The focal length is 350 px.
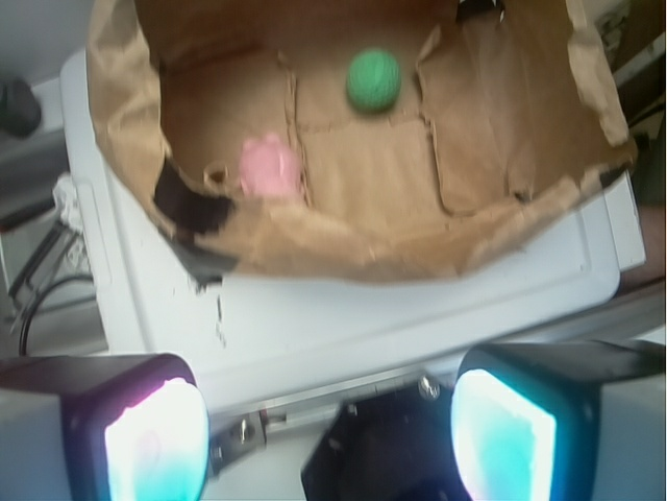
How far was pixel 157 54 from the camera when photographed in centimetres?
21.7

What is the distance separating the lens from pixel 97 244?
0.262 m

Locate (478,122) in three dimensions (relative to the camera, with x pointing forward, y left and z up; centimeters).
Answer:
(26.1, -12.6, 10.2)

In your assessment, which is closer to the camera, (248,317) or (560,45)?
(560,45)

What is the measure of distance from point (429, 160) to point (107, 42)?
8.63 inches

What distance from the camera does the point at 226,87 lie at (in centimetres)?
26.0

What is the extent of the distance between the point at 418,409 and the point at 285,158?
19.9cm

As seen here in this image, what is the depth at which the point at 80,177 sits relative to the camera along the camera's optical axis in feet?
0.861

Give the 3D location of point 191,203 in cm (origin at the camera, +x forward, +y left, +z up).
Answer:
(13.8, 5.1, 2.1)

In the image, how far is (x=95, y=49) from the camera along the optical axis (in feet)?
0.445

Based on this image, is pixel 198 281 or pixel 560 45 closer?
pixel 560 45

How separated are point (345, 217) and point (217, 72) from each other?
148mm

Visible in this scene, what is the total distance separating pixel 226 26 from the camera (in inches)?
8.87

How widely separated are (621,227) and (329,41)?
0.290 metres

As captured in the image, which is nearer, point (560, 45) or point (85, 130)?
point (560, 45)

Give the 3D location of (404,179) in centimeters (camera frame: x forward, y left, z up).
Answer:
(26.6, -6.8, 5.9)

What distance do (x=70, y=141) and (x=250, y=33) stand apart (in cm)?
16.7

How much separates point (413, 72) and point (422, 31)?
0.104ft

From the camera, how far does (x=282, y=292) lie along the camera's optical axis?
26.3 cm

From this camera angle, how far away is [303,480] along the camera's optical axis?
0.246 metres

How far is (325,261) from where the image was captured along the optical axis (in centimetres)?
14.2
